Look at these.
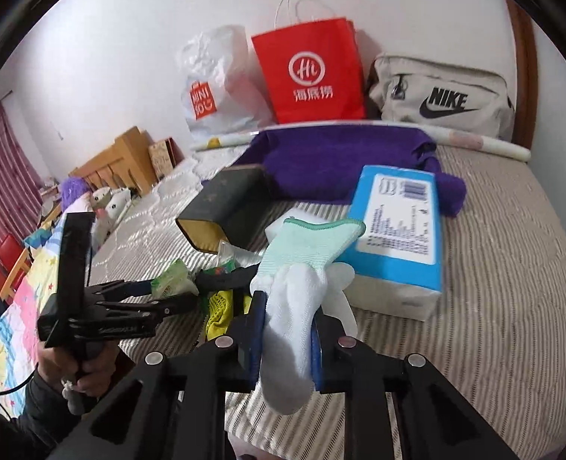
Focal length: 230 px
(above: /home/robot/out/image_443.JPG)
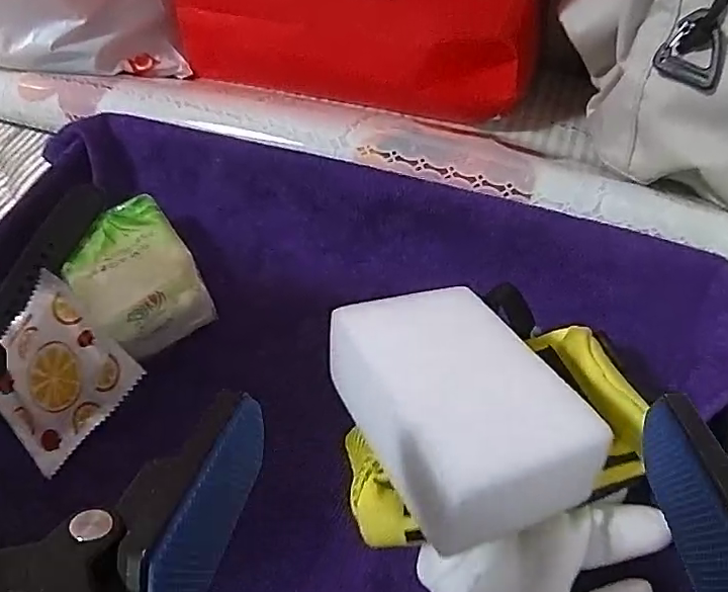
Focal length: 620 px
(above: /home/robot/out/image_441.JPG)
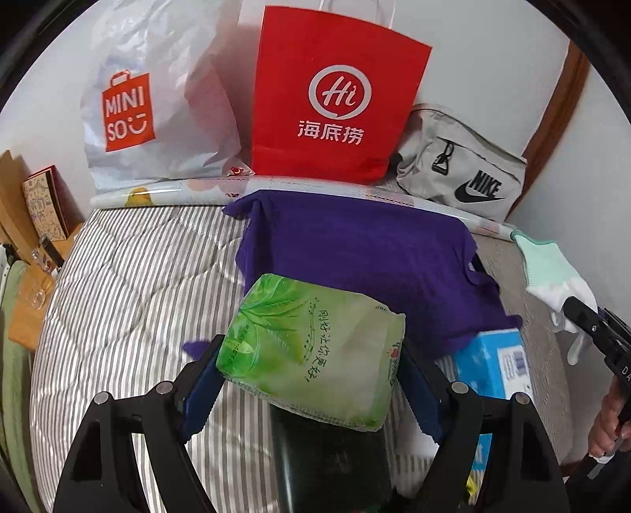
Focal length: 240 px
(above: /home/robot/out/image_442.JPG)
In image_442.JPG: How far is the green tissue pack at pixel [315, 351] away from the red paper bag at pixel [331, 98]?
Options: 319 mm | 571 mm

319 mm

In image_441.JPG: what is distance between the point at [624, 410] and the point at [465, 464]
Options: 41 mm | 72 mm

72 mm

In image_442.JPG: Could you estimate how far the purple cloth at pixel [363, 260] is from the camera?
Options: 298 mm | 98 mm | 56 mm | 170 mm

298 mm

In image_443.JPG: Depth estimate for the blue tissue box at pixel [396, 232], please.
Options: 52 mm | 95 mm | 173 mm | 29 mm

173 mm

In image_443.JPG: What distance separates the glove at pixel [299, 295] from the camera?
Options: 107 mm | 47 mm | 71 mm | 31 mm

107 mm

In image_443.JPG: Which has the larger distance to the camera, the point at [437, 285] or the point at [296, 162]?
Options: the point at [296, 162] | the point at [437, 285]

the point at [296, 162]

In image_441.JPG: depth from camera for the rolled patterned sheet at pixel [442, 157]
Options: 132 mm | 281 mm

281 mm

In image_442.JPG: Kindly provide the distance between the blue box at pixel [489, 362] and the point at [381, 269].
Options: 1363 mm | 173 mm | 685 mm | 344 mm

173 mm

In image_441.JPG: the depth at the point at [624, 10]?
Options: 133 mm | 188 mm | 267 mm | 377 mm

267 mm

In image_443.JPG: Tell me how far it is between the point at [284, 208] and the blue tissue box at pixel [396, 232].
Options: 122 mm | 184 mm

184 mm

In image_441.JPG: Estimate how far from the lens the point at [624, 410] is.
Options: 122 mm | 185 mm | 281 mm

185 mm

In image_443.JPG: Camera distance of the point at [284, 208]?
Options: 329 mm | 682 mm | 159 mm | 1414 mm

329 mm

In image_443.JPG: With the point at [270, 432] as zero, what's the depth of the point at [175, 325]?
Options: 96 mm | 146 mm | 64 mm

96 mm

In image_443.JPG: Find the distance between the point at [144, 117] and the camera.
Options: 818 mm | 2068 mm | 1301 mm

818 mm

